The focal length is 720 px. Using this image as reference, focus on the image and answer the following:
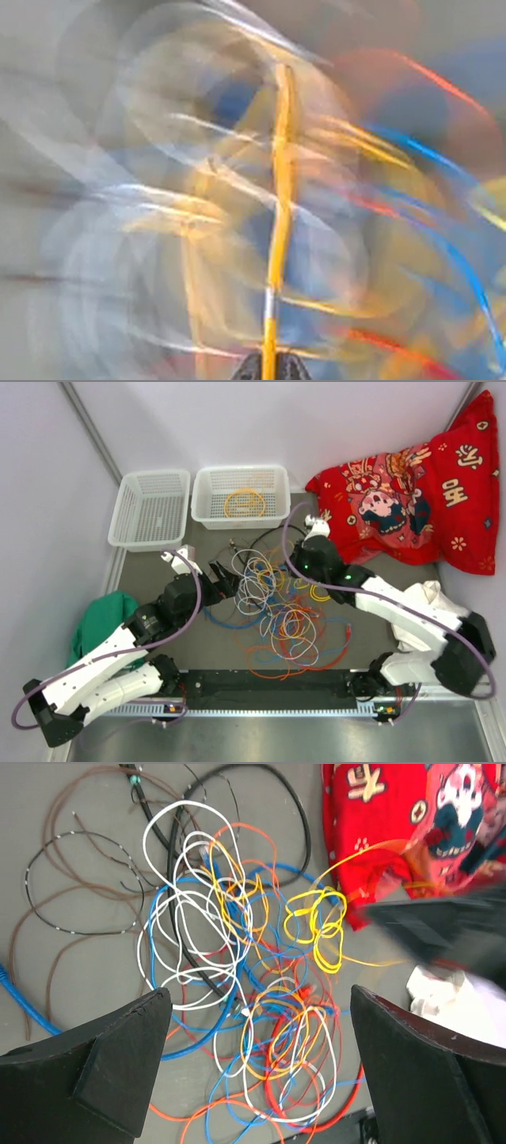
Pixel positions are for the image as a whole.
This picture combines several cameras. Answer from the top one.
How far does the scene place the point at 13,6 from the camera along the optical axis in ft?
1.454

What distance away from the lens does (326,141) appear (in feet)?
1.099

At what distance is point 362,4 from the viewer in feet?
1.124

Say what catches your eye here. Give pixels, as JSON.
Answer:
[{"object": "orange strand", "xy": [282, 178]}]

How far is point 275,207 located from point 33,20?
19.8 centimetres

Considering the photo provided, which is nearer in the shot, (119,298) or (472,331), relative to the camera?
(472,331)

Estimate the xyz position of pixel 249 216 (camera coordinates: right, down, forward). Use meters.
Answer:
(-0.001, 0.013, 0.344)

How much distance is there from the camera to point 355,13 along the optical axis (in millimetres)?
343

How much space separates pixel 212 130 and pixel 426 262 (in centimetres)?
12.6

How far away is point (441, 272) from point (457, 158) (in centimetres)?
5.0

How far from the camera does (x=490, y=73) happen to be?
310mm

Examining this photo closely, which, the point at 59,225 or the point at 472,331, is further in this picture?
the point at 59,225

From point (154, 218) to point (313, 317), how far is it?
10.1 centimetres

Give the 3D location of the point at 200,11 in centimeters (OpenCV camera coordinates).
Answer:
(-2.7, -9.0, 38.2)

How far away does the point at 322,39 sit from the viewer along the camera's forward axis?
1.139ft

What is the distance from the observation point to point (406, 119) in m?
0.322

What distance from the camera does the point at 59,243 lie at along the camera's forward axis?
0.398m

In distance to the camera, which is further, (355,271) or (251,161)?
(251,161)
